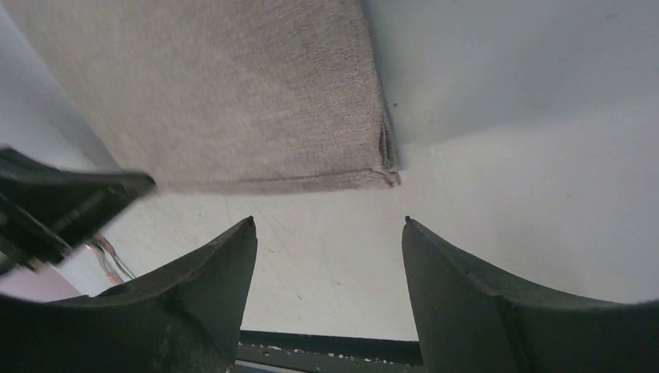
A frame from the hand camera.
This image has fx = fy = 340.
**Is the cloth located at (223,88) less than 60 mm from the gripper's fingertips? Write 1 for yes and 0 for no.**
0

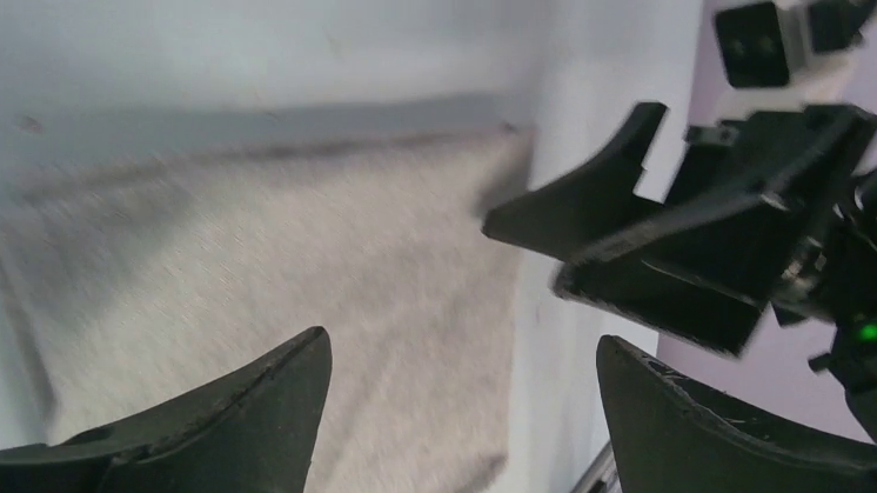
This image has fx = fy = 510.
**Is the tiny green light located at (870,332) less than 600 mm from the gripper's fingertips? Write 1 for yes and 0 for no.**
1

